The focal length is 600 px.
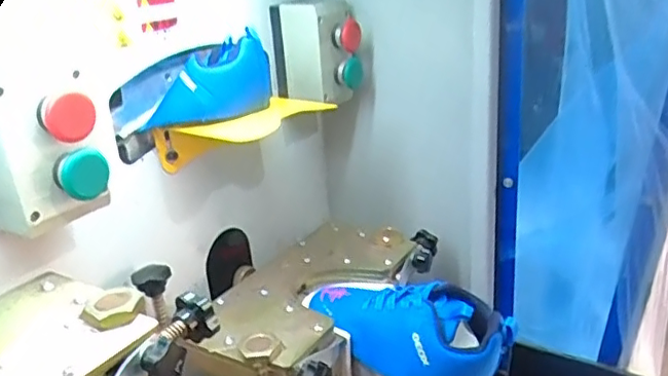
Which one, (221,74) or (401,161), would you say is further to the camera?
(401,161)

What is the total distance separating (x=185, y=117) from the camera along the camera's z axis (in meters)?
0.587

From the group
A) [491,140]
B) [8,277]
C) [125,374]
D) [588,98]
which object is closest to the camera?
[125,374]

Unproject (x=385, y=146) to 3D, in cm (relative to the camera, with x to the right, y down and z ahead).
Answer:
(7.6, -6.1, 88.2)

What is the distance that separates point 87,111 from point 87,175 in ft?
0.153

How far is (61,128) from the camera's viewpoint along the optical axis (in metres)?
0.422

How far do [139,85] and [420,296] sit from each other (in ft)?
1.172

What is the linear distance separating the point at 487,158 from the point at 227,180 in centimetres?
34.5

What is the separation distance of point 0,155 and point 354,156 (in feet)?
1.826

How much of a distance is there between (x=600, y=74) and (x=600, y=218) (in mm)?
196

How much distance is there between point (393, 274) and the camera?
0.689m

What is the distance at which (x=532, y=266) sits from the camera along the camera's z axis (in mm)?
776

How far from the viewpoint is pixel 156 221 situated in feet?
2.102

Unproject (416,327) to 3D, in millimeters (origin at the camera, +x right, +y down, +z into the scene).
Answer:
(76, 129, 555)

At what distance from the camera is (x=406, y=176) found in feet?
2.922

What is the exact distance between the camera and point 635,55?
1.929ft

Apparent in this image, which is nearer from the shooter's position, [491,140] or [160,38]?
[160,38]

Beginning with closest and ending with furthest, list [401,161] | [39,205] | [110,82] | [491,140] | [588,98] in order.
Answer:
[39,205]
[110,82]
[588,98]
[491,140]
[401,161]

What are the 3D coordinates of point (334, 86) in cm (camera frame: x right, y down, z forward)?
(0.1, -13.3, 78.9)

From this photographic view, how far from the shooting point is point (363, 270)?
68.9cm

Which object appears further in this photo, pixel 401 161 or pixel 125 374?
pixel 401 161

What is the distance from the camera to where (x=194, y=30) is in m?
0.621

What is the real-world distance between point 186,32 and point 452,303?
15.09 inches
